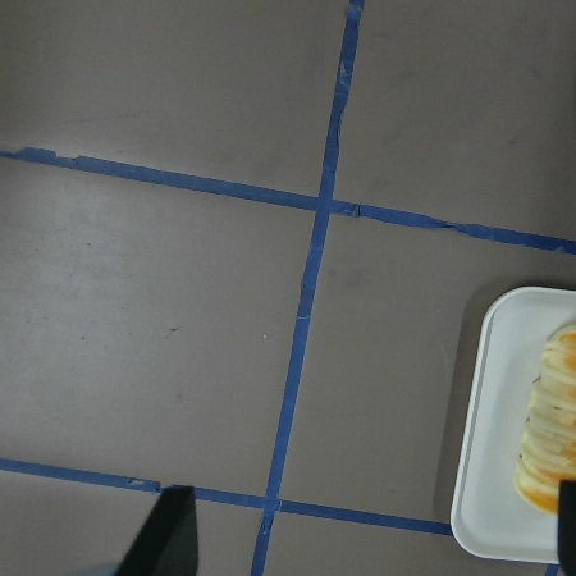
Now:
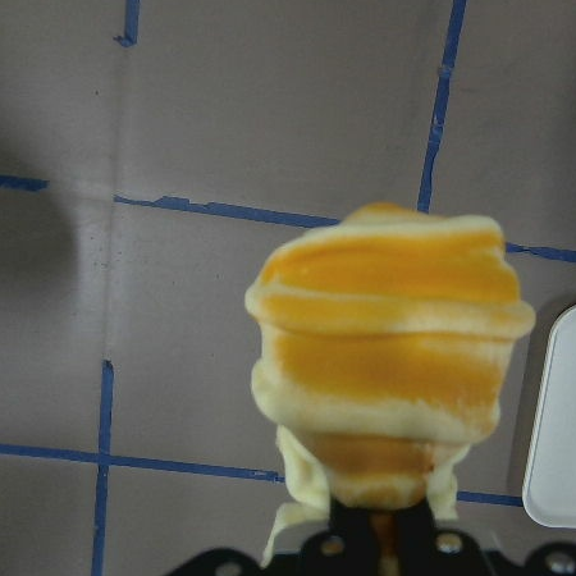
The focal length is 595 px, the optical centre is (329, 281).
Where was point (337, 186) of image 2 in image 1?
[228, 142]
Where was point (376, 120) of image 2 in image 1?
[274, 66]
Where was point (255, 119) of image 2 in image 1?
[132, 60]
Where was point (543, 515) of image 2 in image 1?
[476, 543]
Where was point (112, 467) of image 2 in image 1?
out of view
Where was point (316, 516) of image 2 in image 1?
moved
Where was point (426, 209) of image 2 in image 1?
[333, 173]
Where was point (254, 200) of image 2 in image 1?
[131, 155]
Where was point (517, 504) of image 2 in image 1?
[445, 532]
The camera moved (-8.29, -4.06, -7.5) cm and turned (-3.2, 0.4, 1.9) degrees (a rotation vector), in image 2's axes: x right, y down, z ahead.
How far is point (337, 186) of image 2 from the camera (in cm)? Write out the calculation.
Match in image 1: (228, 142)
Lens distortion: small
With the camera's turn undone = (228, 142) rotated by (3.2, -0.4, -1.9) degrees = (217, 110)
Shift in x = 217 − 337 = -120 px
Pixels from centre = 217 − 329 = -112 px
Depth = (focal length × move right − pixels from centre × move ahead) / shift = (595 × (-8.29) − (-112) × (-7.5)) / (-120) = (-4932.55 − 840) / (-120) = -5772.55 / (-120) = 48.1 cm
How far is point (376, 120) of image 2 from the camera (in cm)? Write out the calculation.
Match in image 1: (274, 66)
Lens distortion: small
With the camera's turn undone = (274, 66) rotated by (3.2, -0.4, -1.9) degrees = (261, 30)
Shift in x = 261 − 376 = -115 px
Pixels from centre = 261 − 329 = -68 px
Depth = (focal length × move right − pixels from centre × move ahead) / shift = (595 × (-8.29) − (-68) × (-7.5)) / (-115) = (-4932.55 − 510) / (-115) = -5442.55 / (-115) = 47.3 cm
